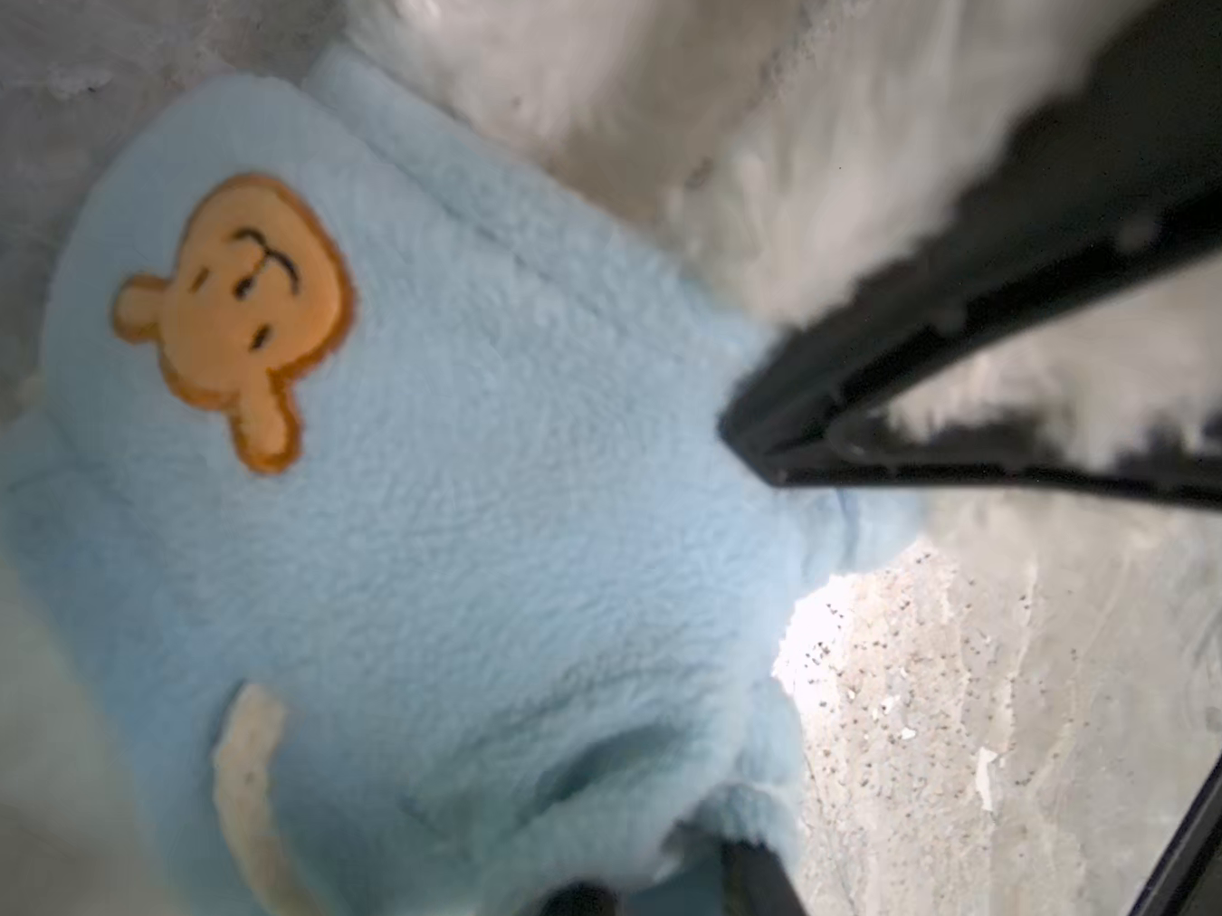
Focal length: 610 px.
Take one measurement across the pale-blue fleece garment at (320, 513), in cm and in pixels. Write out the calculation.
Actual size ≈ 12.9 cm
Edges: (44, 331), (793, 824)
Apparent size = sqrt((793 - 44)^2 + (824 - 331)^2) = 897 px
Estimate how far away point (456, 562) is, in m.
0.076
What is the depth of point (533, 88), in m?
0.083
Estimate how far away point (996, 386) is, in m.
0.069
